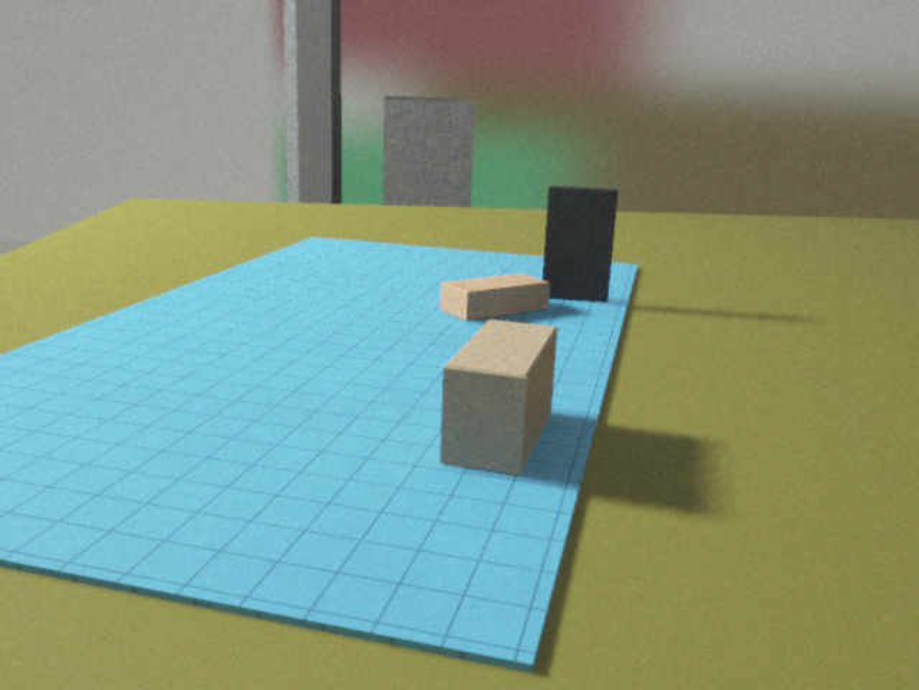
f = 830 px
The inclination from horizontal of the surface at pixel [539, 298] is 90°.
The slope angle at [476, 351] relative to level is 0°.
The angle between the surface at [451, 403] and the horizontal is 90°.
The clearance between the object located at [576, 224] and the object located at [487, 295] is 0.5 inches.
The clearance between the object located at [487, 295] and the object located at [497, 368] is 4.6 inches.
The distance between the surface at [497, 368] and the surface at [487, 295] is 7.2 inches.
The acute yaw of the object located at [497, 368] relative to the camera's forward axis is 15°.
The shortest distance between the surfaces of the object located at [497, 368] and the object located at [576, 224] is 7.0 inches.
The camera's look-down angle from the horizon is 17°.
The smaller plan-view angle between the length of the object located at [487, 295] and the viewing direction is 55°.
